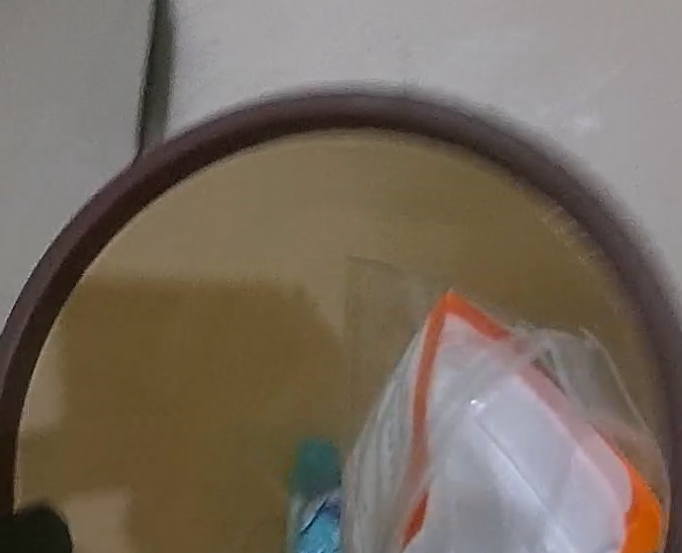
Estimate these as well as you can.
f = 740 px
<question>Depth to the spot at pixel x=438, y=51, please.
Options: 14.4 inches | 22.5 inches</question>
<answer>22.5 inches</answer>
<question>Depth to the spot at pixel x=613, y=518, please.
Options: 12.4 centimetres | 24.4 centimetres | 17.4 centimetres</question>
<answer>12.4 centimetres</answer>
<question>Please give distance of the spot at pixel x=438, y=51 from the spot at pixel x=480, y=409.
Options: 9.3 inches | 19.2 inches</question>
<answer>19.2 inches</answer>
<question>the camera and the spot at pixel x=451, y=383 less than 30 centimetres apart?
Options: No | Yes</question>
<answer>Yes</answer>
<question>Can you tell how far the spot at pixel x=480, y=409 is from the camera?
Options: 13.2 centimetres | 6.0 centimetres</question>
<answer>13.2 centimetres</answer>
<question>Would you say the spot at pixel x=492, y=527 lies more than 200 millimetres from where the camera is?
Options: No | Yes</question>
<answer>No</answer>
